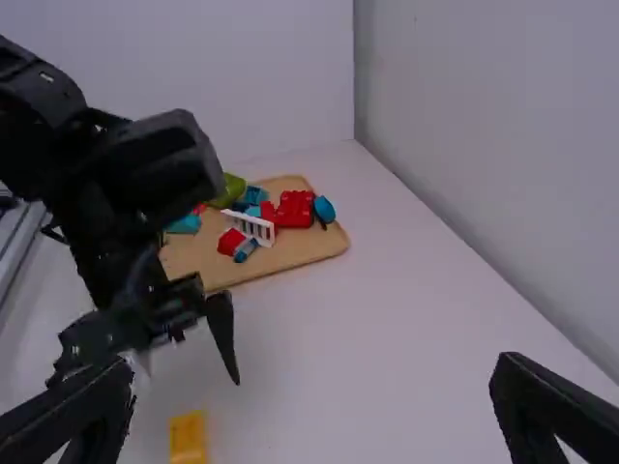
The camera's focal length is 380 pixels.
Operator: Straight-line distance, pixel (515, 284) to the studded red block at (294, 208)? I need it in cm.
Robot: 35.5 centimetres
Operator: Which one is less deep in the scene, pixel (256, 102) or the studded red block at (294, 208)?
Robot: the studded red block at (294, 208)
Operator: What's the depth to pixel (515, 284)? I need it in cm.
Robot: 53.5 centimetres
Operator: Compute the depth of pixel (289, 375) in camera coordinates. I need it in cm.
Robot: 42.3 centimetres
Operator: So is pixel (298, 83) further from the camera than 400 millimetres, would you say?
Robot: yes
